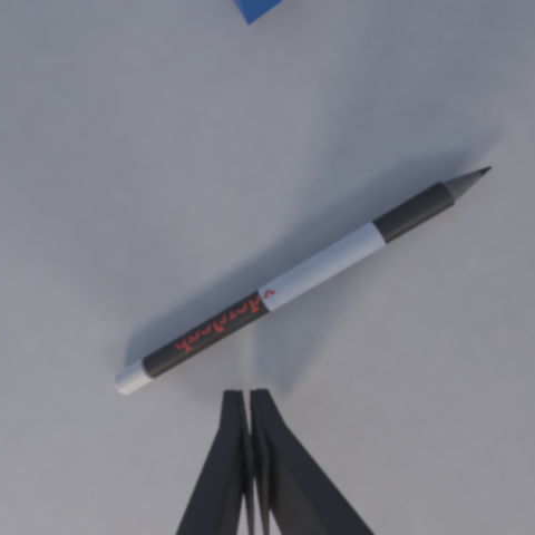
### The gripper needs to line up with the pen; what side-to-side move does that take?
right 16 mm

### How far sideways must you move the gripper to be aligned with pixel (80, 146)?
left 59 mm

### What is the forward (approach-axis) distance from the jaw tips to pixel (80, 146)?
34 mm

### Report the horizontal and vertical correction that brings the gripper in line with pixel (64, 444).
left 70 mm and down 24 mm

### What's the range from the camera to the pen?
133 mm

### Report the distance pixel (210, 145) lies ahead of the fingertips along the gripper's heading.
22 mm

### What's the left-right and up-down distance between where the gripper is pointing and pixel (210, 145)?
left 12 mm and up 90 mm

